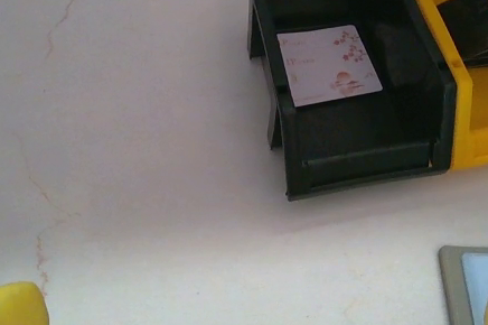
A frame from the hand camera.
The gap from the gripper tips to the pale floral card is around 31 cm.
